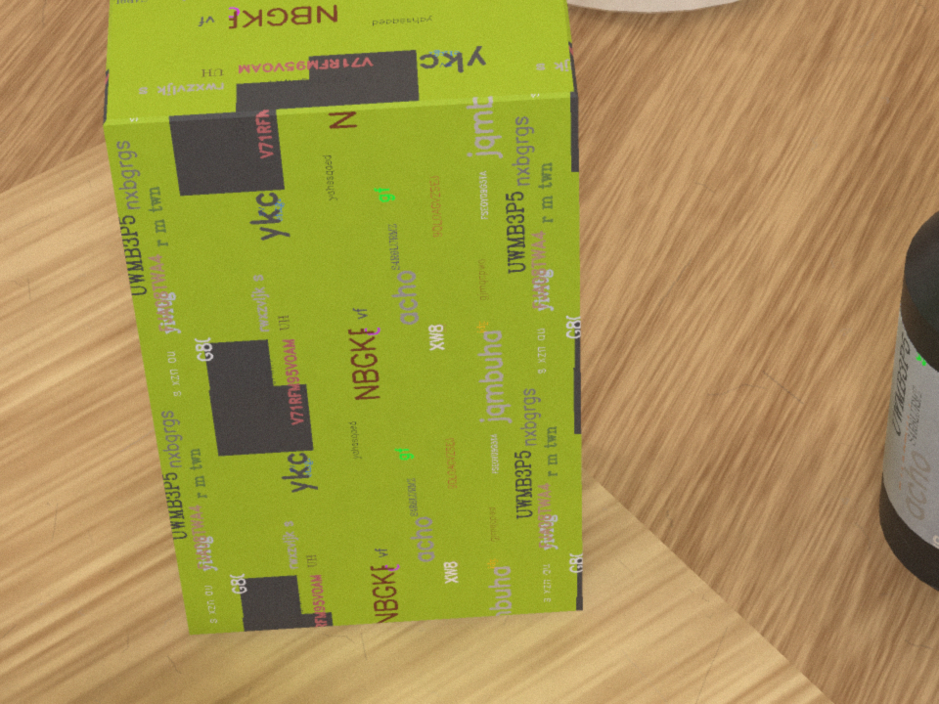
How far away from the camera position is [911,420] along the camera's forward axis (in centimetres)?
65.9

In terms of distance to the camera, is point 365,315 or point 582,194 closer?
point 365,315

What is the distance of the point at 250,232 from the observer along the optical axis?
588mm

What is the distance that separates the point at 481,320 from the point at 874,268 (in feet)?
0.61

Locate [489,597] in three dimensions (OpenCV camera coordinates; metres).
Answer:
(0.005, 0.059, 0.679)

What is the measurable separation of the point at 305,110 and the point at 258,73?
0.049 feet

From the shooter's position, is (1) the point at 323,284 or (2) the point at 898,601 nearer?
(1) the point at 323,284

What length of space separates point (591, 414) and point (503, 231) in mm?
146

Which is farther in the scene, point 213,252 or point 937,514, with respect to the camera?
point 937,514

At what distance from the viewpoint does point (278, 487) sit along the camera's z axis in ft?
2.12

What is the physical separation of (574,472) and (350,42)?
0.12 meters

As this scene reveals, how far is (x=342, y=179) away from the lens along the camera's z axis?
0.58 meters

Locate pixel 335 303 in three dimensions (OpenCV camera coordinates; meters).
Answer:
(-0.029, -0.010, 0.605)

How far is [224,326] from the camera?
608 mm

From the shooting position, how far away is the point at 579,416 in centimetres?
63.4

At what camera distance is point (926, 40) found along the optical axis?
827 millimetres

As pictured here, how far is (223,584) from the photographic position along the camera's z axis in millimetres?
670
